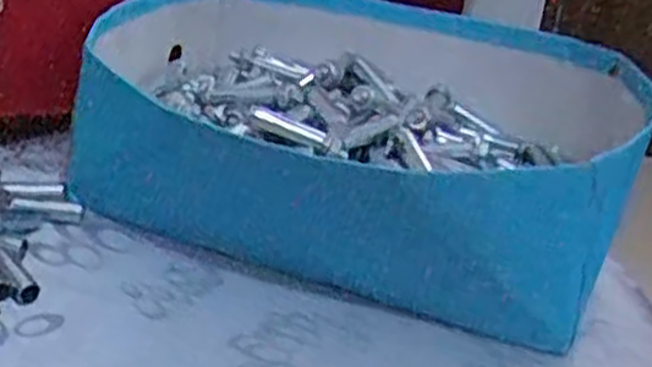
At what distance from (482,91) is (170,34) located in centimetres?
21.4

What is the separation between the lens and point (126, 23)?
1.766 feet

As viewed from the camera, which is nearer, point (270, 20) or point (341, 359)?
point (341, 359)

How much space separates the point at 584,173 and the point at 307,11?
0.877 feet

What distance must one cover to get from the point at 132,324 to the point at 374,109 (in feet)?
0.582

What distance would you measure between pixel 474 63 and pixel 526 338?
0.226 meters

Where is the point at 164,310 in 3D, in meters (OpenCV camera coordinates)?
(-0.078, 0.061, 0.435)

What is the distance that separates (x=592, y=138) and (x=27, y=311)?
1.291 feet

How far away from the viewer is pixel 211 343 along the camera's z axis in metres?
0.417

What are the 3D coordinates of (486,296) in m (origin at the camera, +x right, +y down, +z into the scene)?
(0.074, 0.053, 0.438)

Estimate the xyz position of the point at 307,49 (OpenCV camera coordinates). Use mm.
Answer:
(-13, -94, 637)

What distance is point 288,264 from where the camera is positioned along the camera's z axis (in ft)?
1.522

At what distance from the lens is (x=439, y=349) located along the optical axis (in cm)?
43.5

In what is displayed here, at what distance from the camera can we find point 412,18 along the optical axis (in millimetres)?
615

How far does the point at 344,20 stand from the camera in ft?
2.024

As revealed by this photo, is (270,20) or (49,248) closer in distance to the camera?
(49,248)

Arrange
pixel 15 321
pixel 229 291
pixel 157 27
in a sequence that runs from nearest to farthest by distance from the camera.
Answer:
pixel 15 321 → pixel 229 291 → pixel 157 27

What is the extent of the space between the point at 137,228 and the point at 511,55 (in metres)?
0.264

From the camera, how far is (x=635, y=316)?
0.474m

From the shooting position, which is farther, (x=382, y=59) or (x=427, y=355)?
(x=382, y=59)

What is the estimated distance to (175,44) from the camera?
0.610 metres

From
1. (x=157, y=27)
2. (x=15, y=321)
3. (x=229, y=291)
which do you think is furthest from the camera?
(x=157, y=27)

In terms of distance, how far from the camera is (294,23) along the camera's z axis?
623mm
